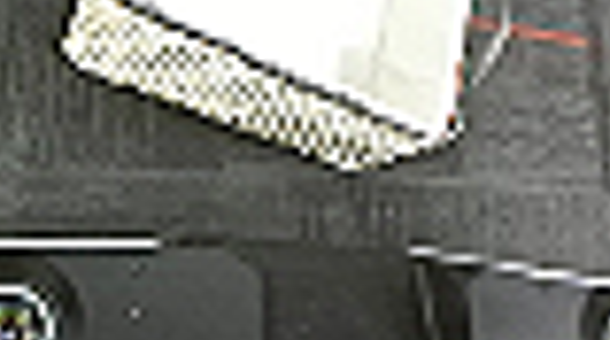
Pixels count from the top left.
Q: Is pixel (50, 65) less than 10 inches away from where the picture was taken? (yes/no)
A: no
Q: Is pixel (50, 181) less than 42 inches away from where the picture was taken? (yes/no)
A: yes
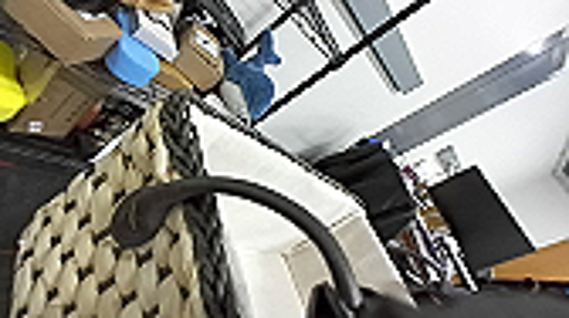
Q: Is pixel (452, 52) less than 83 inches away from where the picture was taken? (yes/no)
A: yes
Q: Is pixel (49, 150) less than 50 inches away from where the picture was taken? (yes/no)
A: yes
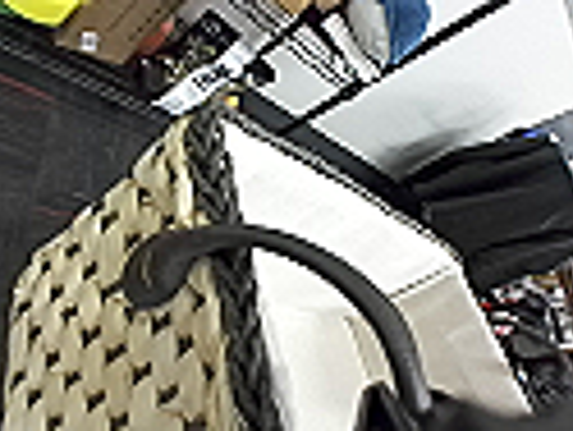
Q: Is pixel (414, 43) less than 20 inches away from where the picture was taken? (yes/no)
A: no
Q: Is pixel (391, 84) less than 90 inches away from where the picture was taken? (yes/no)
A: yes
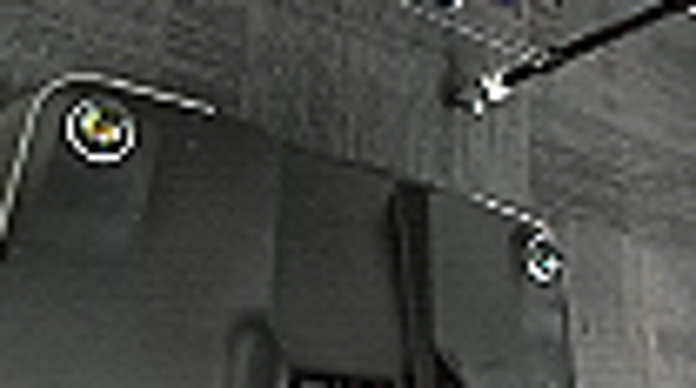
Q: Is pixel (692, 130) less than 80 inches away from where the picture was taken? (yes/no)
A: yes
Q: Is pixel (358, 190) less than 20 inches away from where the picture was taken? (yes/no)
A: no
